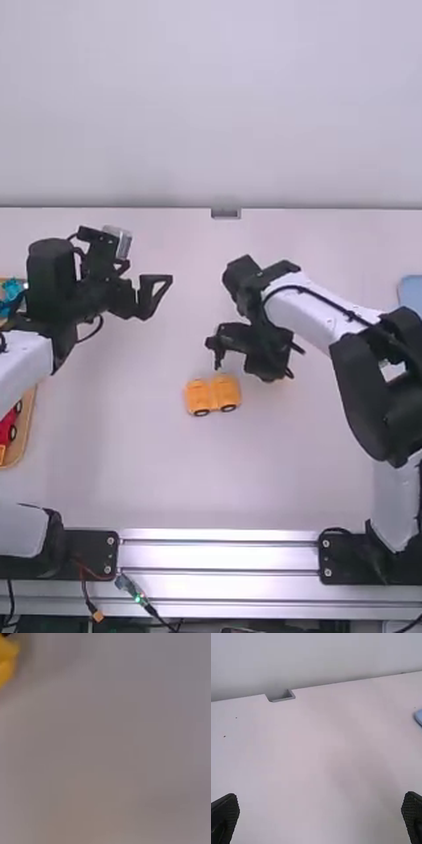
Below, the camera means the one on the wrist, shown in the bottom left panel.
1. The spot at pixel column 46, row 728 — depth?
115 millimetres
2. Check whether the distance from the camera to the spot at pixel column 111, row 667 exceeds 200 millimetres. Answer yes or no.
No
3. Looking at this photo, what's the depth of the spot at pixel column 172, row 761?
122 millimetres
